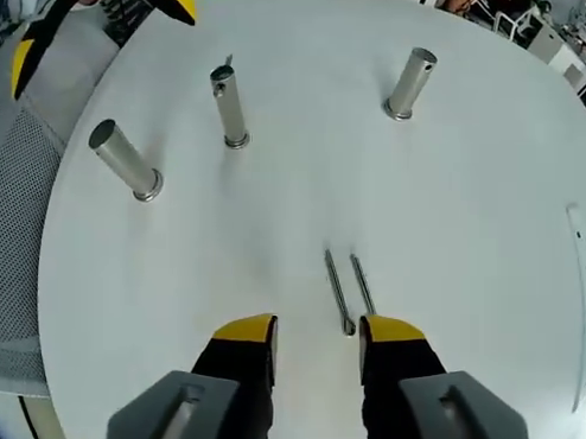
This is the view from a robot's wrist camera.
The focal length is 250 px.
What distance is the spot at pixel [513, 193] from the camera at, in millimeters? 166 mm.
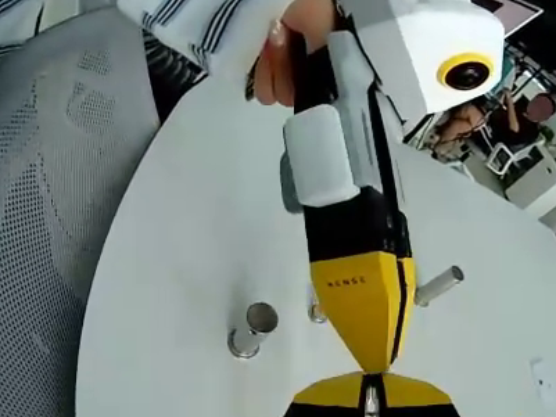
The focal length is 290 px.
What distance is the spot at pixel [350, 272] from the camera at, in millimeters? 92 mm.
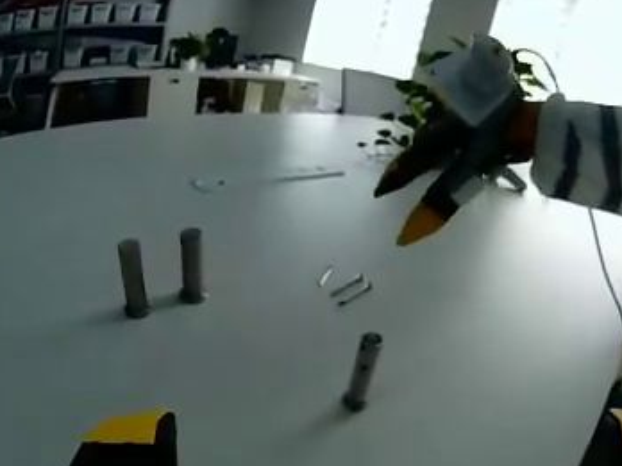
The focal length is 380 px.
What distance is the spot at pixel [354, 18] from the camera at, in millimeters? 3564 mm.
